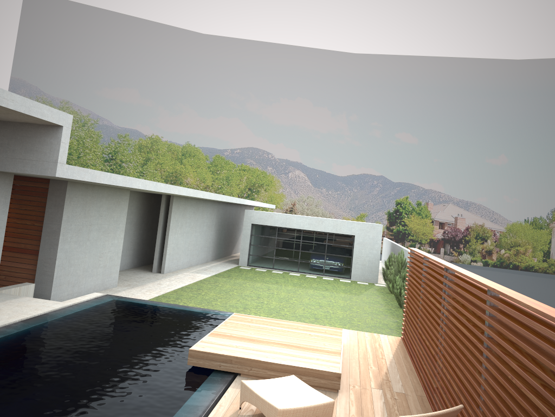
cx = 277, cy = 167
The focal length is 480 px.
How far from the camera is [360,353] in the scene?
7.89 m

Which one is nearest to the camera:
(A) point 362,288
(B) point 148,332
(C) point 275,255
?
(B) point 148,332

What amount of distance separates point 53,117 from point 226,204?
718 inches

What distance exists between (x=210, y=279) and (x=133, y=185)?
7556 millimetres

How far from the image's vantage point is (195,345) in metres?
6.50

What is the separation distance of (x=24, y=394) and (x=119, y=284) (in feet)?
33.5

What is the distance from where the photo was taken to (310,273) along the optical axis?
2333 centimetres

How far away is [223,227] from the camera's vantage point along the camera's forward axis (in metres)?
26.1

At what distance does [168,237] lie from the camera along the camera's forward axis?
1828cm

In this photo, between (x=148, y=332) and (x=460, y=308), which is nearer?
(x=460, y=308)

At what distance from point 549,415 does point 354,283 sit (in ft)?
64.3

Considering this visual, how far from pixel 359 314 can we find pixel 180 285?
5.96 metres

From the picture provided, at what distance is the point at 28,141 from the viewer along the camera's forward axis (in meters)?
8.72

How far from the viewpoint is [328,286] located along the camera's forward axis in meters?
19.9

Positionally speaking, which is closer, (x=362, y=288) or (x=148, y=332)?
(x=148, y=332)

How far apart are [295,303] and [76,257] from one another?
22.0ft

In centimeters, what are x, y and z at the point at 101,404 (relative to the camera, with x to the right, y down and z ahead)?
(-182, 244, 495)

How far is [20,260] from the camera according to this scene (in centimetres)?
1174

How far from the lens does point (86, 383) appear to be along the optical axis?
5457mm

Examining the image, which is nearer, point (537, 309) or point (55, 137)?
point (537, 309)

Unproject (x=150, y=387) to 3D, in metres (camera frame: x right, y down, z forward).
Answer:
(-1.46, 2.53, 5.52)

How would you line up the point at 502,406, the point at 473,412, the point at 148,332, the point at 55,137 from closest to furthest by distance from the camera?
the point at 502,406, the point at 473,412, the point at 148,332, the point at 55,137

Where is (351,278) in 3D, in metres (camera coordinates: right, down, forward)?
(3.54, 5.25, 22.89)
